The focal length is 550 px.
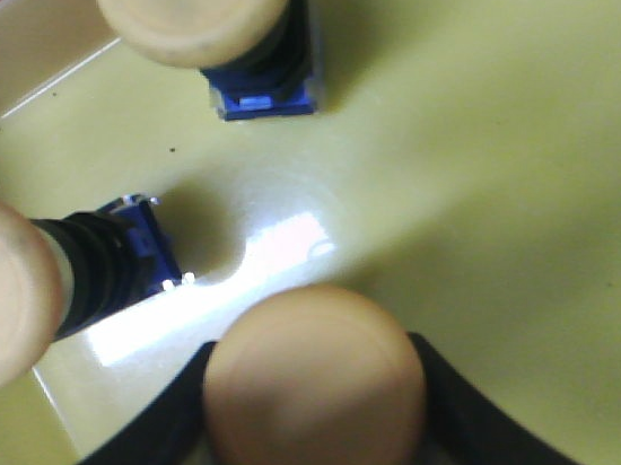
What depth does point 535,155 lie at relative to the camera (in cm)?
16.4

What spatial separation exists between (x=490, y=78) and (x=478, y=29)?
0.049 feet

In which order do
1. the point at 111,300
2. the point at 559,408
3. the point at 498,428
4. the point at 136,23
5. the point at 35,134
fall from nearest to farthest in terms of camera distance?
the point at 498,428 < the point at 136,23 < the point at 111,300 < the point at 559,408 < the point at 35,134

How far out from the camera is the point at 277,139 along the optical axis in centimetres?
17.5

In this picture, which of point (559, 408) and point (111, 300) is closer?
point (111, 300)

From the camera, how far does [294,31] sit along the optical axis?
135 millimetres

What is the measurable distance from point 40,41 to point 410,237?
12.8 cm

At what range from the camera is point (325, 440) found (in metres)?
0.088

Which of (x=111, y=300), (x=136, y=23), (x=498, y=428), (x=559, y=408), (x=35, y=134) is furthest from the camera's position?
(x=35, y=134)

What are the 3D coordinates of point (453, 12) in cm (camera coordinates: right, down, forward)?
(4.3, -6.5, 16.7)

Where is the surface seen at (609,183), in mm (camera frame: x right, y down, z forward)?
(86, -14, 161)

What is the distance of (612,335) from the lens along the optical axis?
16.2 cm

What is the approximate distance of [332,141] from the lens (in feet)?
0.565

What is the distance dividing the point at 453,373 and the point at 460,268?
0.076 metres

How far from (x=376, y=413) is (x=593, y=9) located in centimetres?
13.7

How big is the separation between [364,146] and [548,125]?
0.175 feet

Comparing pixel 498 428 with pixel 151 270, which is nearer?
pixel 498 428

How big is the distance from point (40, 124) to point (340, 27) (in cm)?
10.5

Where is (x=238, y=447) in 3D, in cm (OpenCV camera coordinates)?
(-1.1, 3.4, 8.9)

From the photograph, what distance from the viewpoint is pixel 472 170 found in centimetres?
16.6

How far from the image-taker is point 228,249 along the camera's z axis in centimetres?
17.8

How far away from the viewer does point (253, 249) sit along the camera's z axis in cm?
17.7

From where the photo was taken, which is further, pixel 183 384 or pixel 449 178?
pixel 449 178
